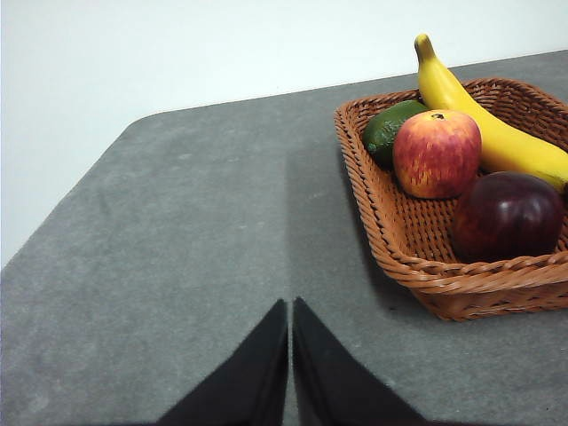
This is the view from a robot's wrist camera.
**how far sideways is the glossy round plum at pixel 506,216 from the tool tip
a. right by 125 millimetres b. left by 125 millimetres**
a

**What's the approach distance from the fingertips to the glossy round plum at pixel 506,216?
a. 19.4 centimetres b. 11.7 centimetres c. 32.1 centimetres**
b

